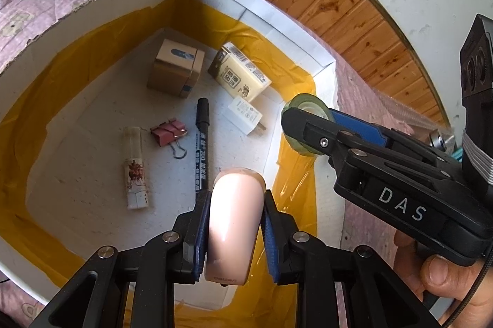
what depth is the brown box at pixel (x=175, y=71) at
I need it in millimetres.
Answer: It's roughly 209 millimetres from the lens.
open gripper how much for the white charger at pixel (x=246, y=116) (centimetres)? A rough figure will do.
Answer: My estimate is 3 centimetres.
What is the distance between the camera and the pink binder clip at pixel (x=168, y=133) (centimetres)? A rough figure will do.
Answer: Looks like 21 centimetres.
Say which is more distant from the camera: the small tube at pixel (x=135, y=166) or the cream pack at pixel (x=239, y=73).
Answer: The cream pack is more distant.
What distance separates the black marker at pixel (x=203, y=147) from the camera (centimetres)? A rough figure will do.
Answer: Close to 22 centimetres.
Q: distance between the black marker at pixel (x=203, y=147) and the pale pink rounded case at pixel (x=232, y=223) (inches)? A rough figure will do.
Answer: 6 inches or so.
